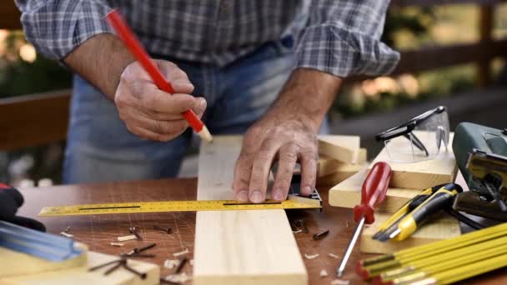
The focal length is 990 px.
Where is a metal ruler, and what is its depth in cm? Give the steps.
Location: (181, 207)
Edges: (41, 210), (321, 202)
Span in the image = √((321 - 41)² + (210 - 202)²) = 280 px
Actual span ≈ 30.8 cm
Depth = focal length · actual span / span in the image = 990 · 30.8 / 280 = 108.9 cm
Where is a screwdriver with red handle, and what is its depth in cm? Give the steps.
Location: (368, 205)
Edges: (338, 276), (385, 162)
Span in the image = √((385 - 338)² + (276 - 162)²) = 123 px
Actual span ≈ 12.6 cm
Depth = focal length · actual span / span in the image = 990 · 12.6 / 123 = 101.4 cm
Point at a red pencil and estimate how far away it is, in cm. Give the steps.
Location: (153, 69)
Edges: (109, 12), (209, 141)
Span in the image = √((209 - 109)² + (141 - 12)²) = 163 px
Actual span ≈ 17.1 cm
Depth = focal length · actual span / span in the image = 990 · 17.1 / 163 = 103.9 cm
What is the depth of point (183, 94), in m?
1.070
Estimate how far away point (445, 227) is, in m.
0.971
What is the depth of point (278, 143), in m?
1.144
